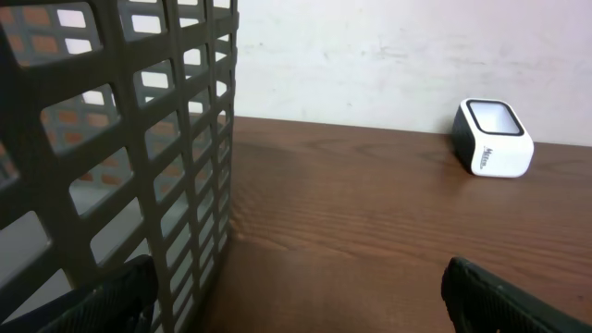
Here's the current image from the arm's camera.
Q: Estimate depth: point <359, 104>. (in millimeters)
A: I'd say 599 mm.
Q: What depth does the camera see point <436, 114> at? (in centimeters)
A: Estimated at 58.9 cm.
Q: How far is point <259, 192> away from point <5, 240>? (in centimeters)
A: roughly 27.0 cm
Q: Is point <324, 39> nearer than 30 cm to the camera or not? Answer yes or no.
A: No
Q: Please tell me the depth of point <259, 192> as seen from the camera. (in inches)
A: I'd say 16.3 in.
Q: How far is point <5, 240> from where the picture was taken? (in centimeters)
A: 29.9 cm, roughly.
